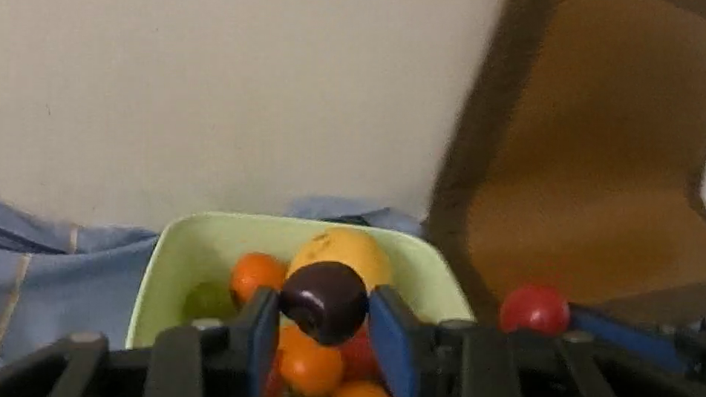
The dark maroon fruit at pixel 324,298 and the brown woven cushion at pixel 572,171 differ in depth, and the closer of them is the dark maroon fruit.
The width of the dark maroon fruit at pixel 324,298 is 2.4 cm.
